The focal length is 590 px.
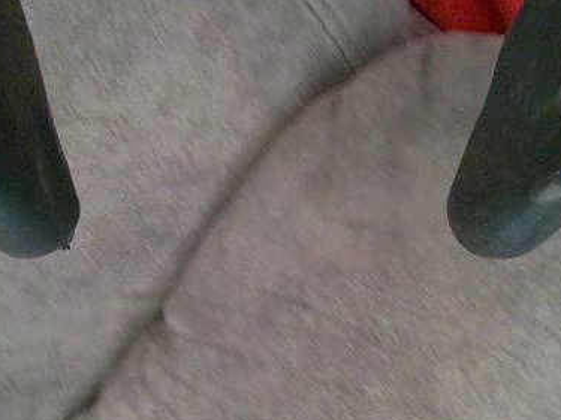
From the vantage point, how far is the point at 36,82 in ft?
0.27

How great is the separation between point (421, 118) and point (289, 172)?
0.04 meters

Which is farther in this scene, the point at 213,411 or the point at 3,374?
the point at 3,374

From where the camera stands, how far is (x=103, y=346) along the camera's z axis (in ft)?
0.85

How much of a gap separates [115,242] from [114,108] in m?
0.06

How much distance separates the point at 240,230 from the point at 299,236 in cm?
2.7

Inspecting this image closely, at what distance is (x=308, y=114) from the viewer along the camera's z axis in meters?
0.20

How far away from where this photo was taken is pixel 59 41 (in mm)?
189

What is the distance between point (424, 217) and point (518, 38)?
0.08 m

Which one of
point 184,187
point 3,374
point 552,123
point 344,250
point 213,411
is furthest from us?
point 3,374

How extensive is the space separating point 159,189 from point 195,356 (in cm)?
6.4

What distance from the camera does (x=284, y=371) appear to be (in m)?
0.18

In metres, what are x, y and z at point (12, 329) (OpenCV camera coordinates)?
(-0.113, 0.051, 0.242)

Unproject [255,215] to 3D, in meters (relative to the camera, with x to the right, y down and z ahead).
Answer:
(-0.009, 0.002, 0.195)

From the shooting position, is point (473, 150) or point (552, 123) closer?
point (552, 123)

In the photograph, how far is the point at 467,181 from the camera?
9.6 cm

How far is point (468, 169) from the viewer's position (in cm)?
9.6

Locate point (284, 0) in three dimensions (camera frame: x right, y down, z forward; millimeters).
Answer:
(1, -73, 212)

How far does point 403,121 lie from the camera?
0.564 ft

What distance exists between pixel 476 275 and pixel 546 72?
8.6 centimetres

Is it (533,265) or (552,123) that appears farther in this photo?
(533,265)

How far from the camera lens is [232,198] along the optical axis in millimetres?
215

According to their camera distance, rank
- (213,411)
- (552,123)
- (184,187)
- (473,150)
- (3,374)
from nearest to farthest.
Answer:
(552,123) < (473,150) < (213,411) < (184,187) < (3,374)
